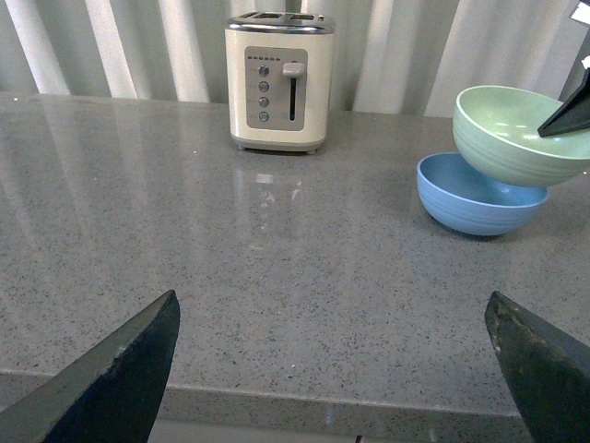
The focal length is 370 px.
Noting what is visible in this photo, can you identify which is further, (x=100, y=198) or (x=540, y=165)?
(x=100, y=198)

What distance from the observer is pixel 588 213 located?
45.4 centimetres

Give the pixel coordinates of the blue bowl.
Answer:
(475, 195)

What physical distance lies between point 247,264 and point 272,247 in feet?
0.118

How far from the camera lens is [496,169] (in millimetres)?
349

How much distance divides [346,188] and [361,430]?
12.17 inches

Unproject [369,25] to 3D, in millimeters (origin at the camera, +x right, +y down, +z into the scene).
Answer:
(146, -394, 714)

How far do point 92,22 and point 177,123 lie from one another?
0.981ft

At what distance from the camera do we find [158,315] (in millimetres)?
86

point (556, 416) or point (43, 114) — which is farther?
point (43, 114)

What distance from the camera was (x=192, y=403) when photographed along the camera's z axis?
9.60 inches

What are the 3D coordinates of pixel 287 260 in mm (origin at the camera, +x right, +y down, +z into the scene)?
(-7, 32, 355)

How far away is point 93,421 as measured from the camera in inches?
2.52

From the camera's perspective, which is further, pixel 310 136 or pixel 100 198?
pixel 310 136

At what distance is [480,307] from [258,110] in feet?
1.266

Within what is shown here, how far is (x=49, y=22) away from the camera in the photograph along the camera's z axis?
77.1cm

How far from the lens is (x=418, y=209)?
1.466 ft

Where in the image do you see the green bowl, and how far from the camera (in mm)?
(516, 134), 415 mm

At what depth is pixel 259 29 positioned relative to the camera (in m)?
0.474
